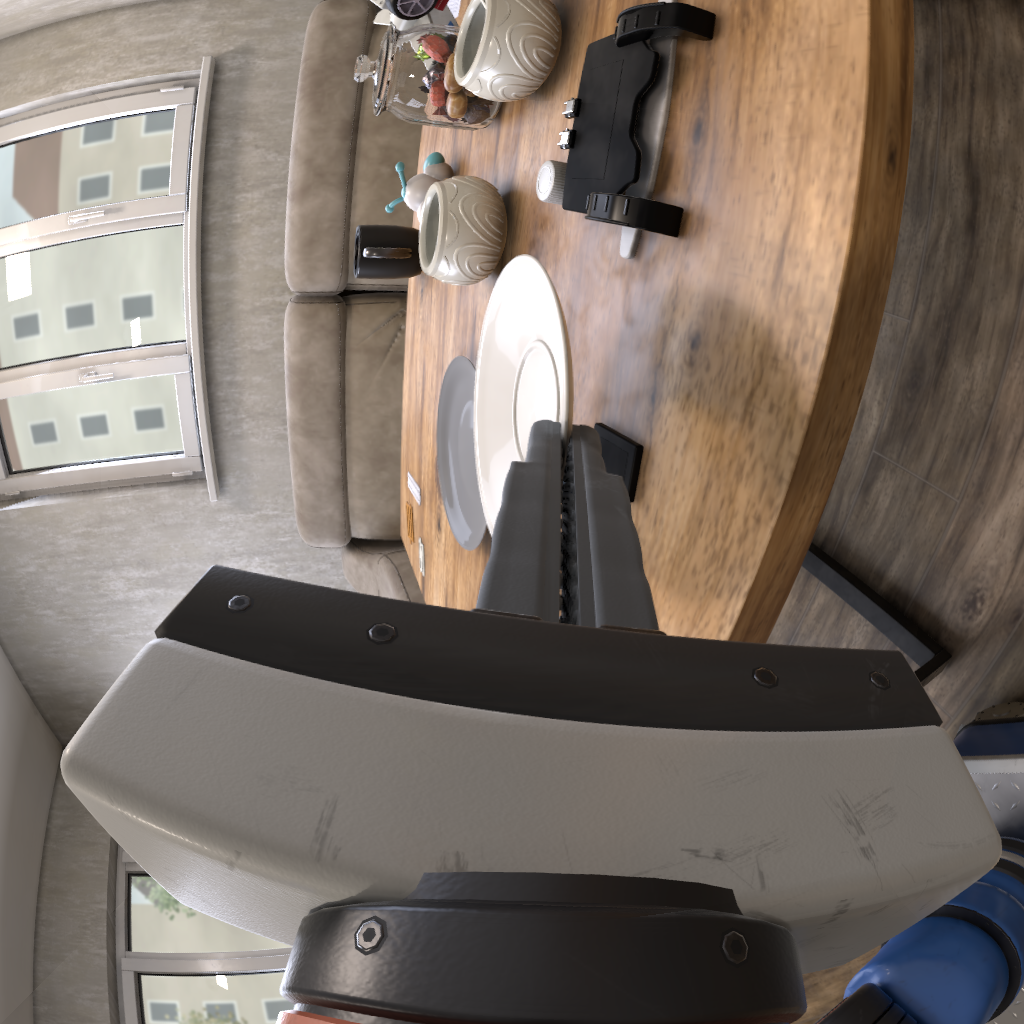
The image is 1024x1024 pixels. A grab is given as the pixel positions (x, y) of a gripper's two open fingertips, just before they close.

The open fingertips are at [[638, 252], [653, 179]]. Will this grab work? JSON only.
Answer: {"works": true}

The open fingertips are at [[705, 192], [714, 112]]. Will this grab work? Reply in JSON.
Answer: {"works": false, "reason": "misses"}

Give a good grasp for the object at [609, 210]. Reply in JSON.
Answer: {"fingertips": [[637, 249], [650, 181]]}

